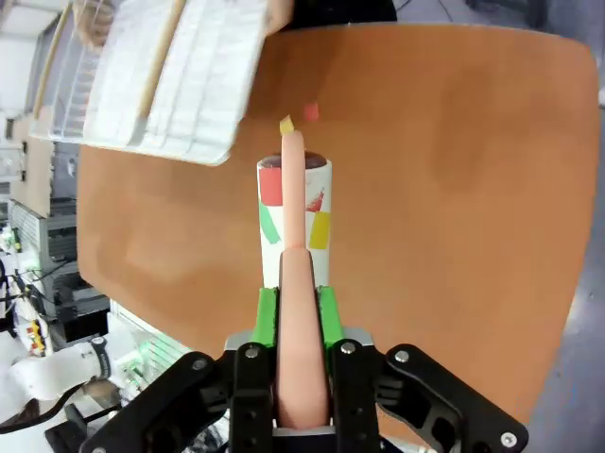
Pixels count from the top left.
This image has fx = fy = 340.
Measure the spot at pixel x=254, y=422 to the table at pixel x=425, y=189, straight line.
38.9 centimetres
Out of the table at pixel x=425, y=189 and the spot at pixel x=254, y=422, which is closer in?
The spot at pixel x=254, y=422
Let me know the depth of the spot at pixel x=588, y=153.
30.4 centimetres
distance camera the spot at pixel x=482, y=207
38.2 centimetres
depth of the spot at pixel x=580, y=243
31.9 centimetres
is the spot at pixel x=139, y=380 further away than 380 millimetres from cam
Yep
